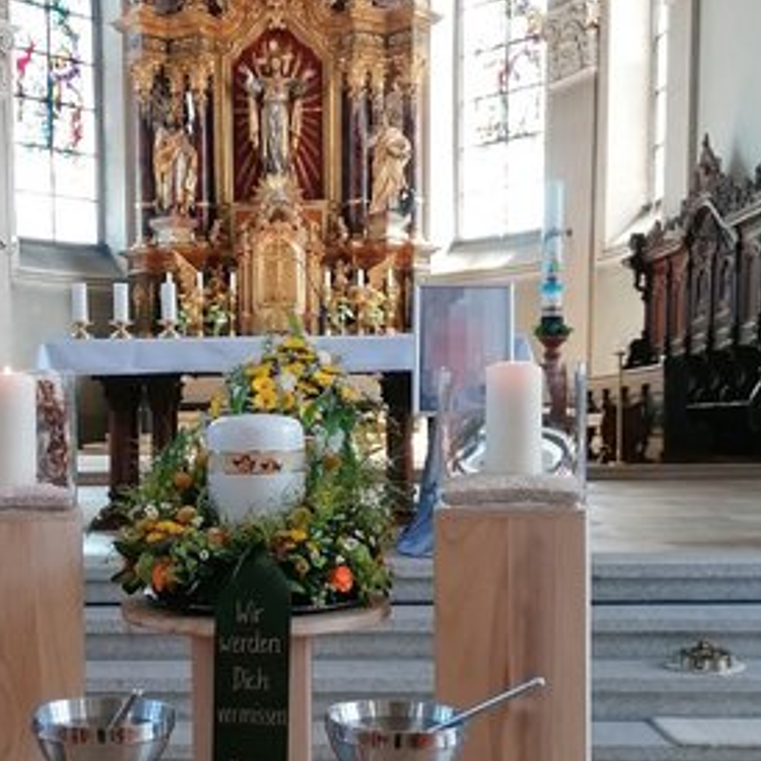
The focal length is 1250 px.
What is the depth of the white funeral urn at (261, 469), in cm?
220.5
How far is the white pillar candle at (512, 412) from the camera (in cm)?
222.3
